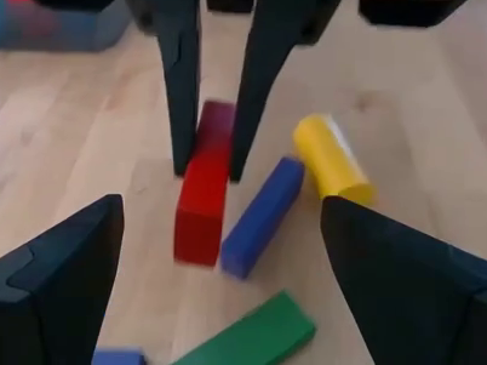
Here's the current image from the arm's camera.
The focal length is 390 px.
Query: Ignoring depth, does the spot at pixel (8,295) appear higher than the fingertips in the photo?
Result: no
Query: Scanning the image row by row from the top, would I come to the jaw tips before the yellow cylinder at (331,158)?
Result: no
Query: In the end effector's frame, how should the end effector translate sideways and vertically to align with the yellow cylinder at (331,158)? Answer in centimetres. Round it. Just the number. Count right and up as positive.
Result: +8, -3
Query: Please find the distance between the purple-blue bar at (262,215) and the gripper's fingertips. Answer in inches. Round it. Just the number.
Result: 5
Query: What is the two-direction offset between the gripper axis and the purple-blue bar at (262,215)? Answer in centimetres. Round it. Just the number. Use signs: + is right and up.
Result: +3, -5
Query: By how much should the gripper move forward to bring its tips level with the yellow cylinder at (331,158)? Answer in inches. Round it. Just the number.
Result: 5
